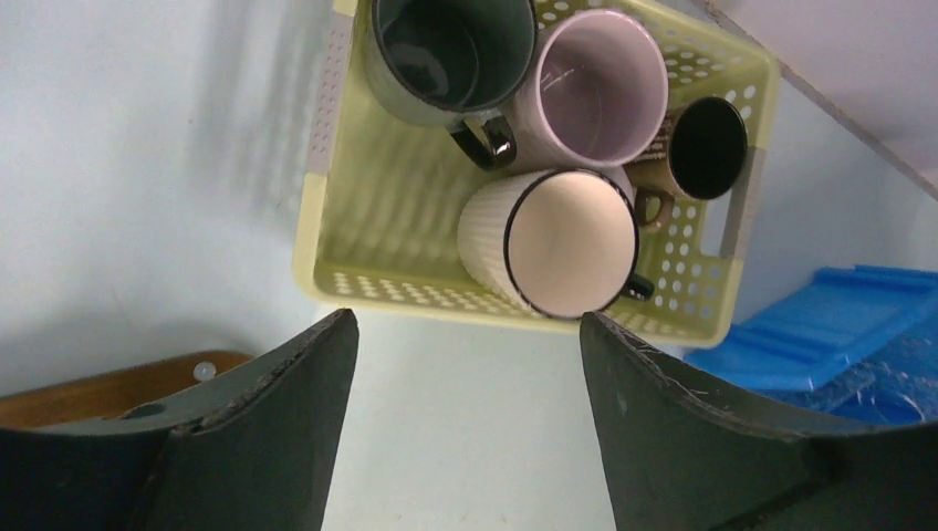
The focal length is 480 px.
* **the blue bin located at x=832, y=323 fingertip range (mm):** 386
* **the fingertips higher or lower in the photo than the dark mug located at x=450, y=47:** lower
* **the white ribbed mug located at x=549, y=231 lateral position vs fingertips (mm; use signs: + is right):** 47
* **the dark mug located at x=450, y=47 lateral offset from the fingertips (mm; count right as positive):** -13
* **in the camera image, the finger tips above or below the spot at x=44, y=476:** above
